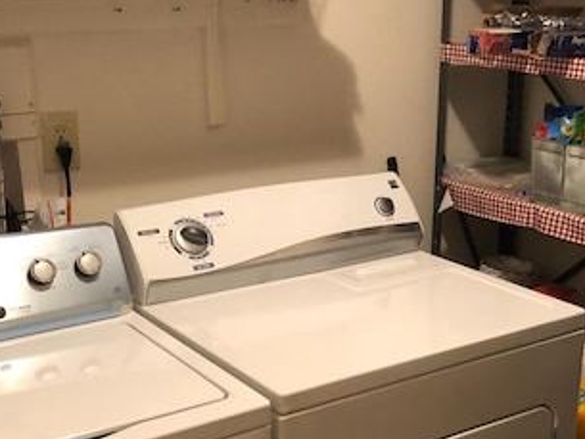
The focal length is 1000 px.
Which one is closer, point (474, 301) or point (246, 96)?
point (474, 301)

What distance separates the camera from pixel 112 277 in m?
1.91

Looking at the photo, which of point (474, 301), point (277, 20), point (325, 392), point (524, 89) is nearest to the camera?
point (325, 392)

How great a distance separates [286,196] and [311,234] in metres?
0.10

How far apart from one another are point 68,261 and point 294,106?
788 millimetres

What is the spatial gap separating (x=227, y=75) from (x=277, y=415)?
994 mm

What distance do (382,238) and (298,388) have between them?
762 mm

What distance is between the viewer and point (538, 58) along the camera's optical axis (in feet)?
7.38

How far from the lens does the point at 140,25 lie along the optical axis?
2.17 metres

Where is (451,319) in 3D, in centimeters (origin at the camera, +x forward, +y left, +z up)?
(187, -30, -19)

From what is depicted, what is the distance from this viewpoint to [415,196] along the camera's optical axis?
2707mm

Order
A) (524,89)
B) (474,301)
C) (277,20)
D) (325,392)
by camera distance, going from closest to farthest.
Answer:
(325,392) → (474,301) → (277,20) → (524,89)

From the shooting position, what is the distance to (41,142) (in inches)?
82.2

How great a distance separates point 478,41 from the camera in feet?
7.76

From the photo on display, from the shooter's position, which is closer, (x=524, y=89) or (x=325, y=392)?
(x=325, y=392)

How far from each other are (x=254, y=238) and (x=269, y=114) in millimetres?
432

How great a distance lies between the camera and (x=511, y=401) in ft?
6.07

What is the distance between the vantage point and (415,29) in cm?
259

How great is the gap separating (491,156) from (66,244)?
138 centimetres

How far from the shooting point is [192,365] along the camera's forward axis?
1686 millimetres

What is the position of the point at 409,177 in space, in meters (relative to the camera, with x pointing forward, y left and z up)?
(2.68, -0.32, 0.11)

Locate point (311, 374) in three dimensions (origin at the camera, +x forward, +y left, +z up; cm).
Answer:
(162, -3, -25)

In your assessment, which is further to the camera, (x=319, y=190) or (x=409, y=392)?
(x=319, y=190)
